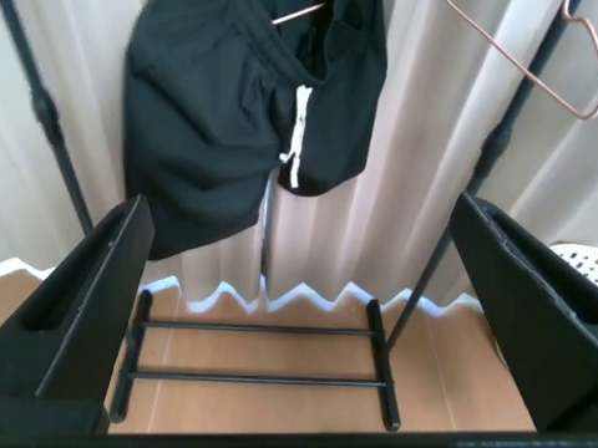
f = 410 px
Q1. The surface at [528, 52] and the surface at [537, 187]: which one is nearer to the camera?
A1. the surface at [528, 52]

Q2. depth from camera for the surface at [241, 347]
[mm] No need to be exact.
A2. 1278 mm

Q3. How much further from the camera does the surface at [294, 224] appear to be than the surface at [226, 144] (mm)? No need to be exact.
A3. 589 mm

